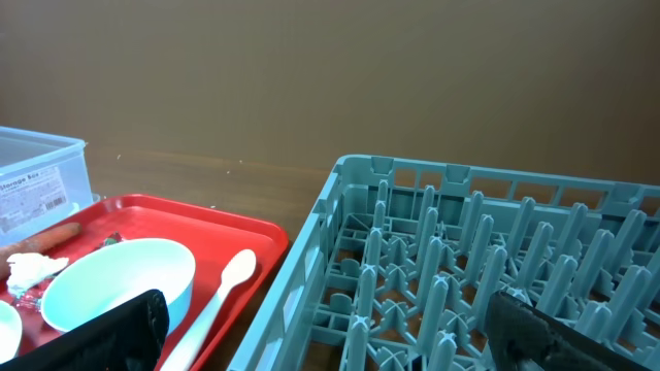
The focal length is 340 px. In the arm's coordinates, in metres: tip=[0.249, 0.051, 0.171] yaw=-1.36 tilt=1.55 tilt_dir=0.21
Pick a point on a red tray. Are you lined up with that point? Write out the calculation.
Red tray: pixel (217, 232)
Where the gripper would land, going straight down: below the picture
Gap right in the picture ≈ -0.142 m
Gap up in the picture ≈ 0.299 m
Picture right, in the arm's axes = (cos(yaw), sin(yaw)) = (cos(-1.36), sin(-1.36)) = (0.209, -0.978)
Picture up, in the arm's axes = (-sin(yaw), cos(yaw)) = (0.978, 0.209)
Move = gap right × picture right + gap up × picture up = -0.142 × (0.209, -0.978) + 0.299 × (0.978, 0.209) = (0.263, 0.201) m
New position = tip + move = (0.249, 0.051) + (0.263, 0.201) = (0.512, 0.252) m
Length of the move = √(0.263² + 0.201²) = 0.331 m
Lined up (within 0.02 m)? 0.331 ≥ 0.02, so no
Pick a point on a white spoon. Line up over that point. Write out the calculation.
White spoon: pixel (239, 269)
Where the gripper would land, going straight down: below the picture
Gap right in the picture ≈ -0.090 m
Gap up in the picture ≈ 0.214 m
Picture right, in the arm's axes = (cos(yaw), sin(yaw)) = (cos(-1.36), sin(-1.36)) = (0.209, -0.978)
Picture up, in the arm's axes = (-sin(yaw), cos(yaw)) = (0.978, 0.209)
Move = gap right × picture right + gap up × picture up = -0.090 × (0.209, -0.978) + 0.214 × (0.978, 0.209) = (0.190, 0.133) m
New position = tip + move = (0.249, 0.051) + (0.190, 0.133) = (0.439, 0.184) m
Length of the move = √(0.190² + 0.133²) = 0.232 m
Lined up before moving (within 0.02 m)? 0.232 ≥ 0.02, so no
